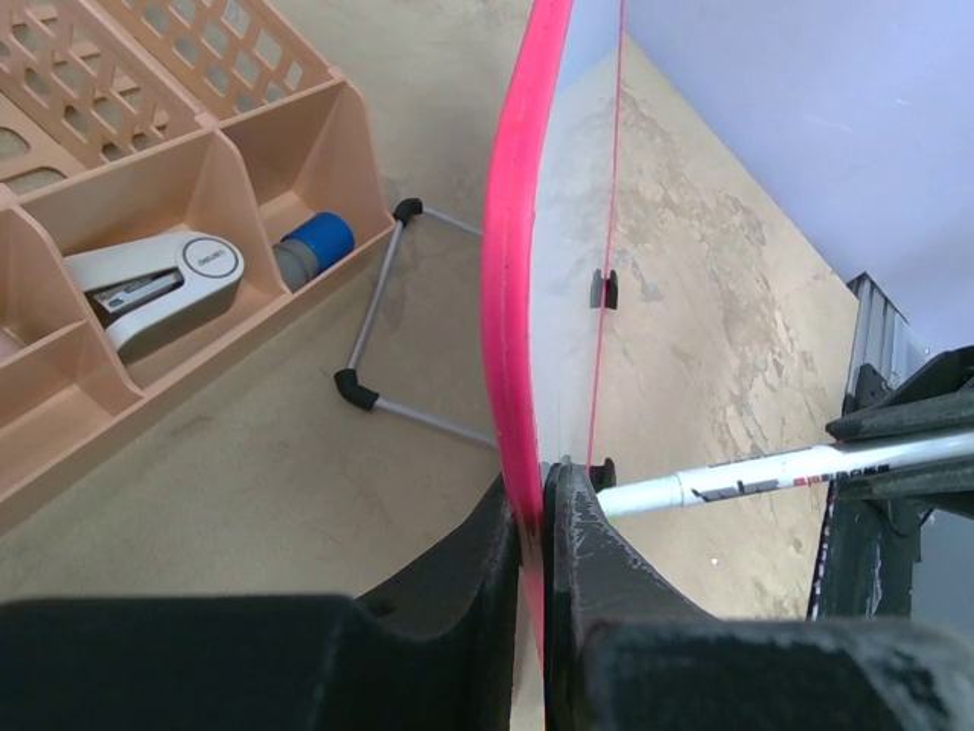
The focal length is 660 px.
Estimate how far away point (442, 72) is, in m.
0.52
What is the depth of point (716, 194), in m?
0.74
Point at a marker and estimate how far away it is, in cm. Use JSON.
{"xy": [821, 463], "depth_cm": 18.4}
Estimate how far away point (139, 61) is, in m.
0.26
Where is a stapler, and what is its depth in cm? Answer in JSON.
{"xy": [157, 282], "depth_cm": 25.8}
